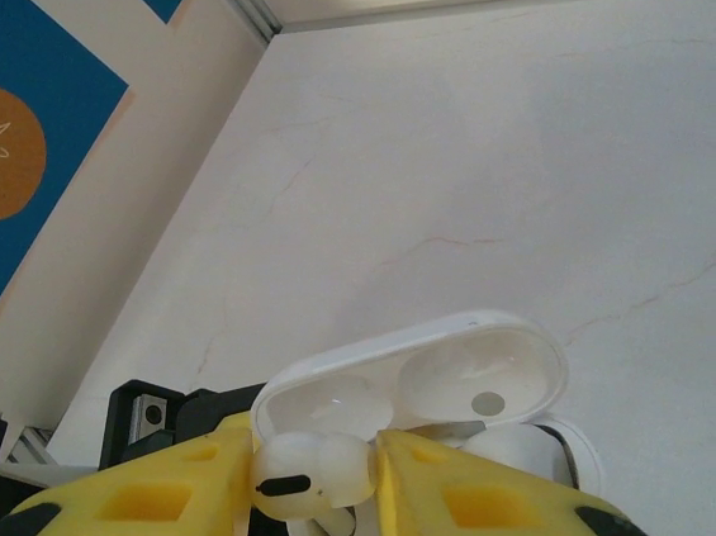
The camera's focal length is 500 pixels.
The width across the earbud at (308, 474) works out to 1.4 cm.
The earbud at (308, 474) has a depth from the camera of 8.5 cm.
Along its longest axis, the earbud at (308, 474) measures 2.2 cm.
